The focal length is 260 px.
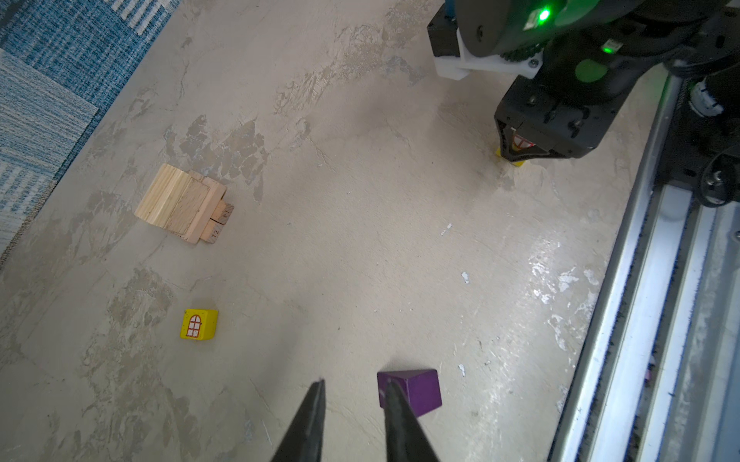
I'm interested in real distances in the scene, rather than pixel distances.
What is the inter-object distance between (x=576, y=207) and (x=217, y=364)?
0.41 meters

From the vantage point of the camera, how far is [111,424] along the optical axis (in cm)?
29.7

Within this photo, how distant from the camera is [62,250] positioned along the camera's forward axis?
37.5 centimetres

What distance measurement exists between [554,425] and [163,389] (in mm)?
394

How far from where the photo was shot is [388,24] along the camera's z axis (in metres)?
0.36

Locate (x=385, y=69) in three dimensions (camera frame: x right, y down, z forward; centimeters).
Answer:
(4.0, -19.0, 34.4)

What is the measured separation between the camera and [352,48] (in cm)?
36.3

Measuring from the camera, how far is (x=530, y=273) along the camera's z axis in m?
0.25

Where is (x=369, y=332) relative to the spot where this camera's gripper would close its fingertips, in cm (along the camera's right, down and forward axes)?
(1.5, 5.5, 17.4)

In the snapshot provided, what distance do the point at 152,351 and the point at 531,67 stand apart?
456 millimetres

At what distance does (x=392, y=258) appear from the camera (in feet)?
0.92

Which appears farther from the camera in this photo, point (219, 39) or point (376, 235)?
point (219, 39)

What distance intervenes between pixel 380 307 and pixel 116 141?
46.9cm

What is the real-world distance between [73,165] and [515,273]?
2.111 ft

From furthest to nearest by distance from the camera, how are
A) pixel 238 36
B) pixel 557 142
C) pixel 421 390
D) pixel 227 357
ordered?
pixel 238 36 > pixel 227 357 > pixel 421 390 > pixel 557 142

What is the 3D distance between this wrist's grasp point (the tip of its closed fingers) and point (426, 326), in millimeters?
185

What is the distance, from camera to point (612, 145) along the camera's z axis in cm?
26.7

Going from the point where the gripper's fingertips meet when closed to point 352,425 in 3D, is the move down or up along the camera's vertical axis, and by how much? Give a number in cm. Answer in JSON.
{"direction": "down", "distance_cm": 13.3}

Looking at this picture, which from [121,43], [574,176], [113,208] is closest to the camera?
[574,176]

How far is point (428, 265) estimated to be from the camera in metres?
0.27

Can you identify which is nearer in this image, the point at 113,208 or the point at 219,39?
the point at 113,208

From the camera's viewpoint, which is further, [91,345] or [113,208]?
[113,208]

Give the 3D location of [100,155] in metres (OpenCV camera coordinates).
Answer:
(-0.400, -0.098, 0.407)

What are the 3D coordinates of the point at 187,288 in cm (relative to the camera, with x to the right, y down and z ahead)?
(-20.7, 7.7, 32.0)

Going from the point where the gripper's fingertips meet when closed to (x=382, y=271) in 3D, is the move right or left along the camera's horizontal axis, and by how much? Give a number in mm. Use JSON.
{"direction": "right", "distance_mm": 30}

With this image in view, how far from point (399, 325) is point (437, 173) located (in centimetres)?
16.1

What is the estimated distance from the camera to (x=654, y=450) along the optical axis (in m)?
0.20
